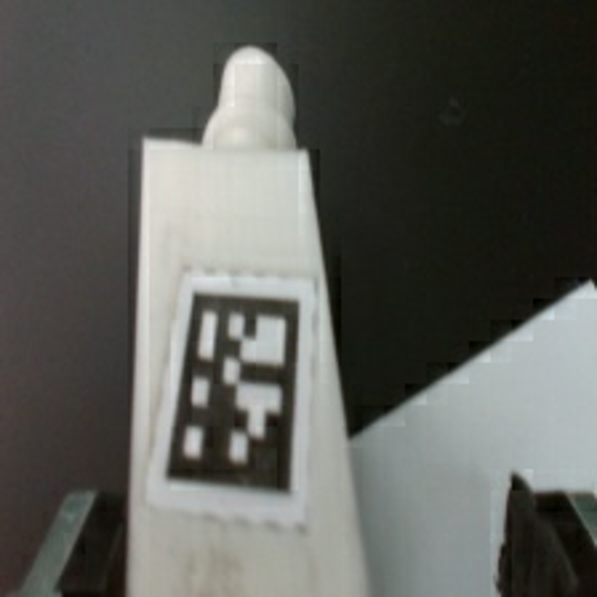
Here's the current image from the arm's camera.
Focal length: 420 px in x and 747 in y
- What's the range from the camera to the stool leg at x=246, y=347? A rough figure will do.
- roughly 7 cm
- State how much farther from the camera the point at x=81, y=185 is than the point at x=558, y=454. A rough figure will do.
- roughly 3 cm
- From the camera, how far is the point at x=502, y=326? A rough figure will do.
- roughly 12 cm
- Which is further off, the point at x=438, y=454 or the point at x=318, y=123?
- the point at x=318, y=123
